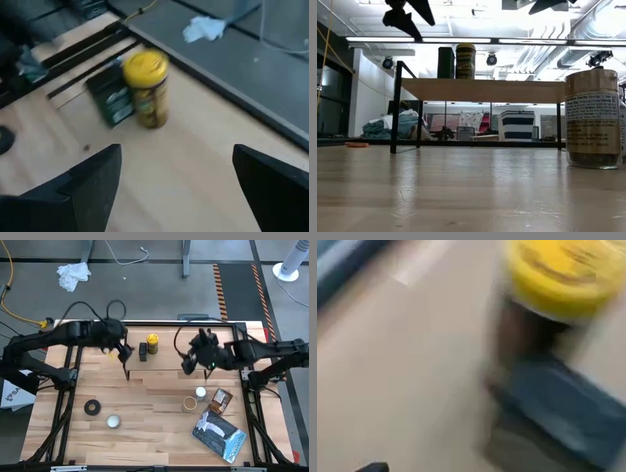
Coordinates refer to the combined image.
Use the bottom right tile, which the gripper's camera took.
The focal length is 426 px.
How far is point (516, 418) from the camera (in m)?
0.170
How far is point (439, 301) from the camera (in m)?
0.449
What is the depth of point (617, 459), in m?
0.160
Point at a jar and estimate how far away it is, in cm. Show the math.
Pixel: (566, 262)
Edge pixels: (500, 289), (608, 304)
Size in pixels = sqrt((608 - 500)^2 + (304 - 289)^2) = 109 px
Physical size ≈ 4.1 cm
Distance = focal length * physical size / size in pixels = 426 * 4.1 / 109 = 16.0 cm
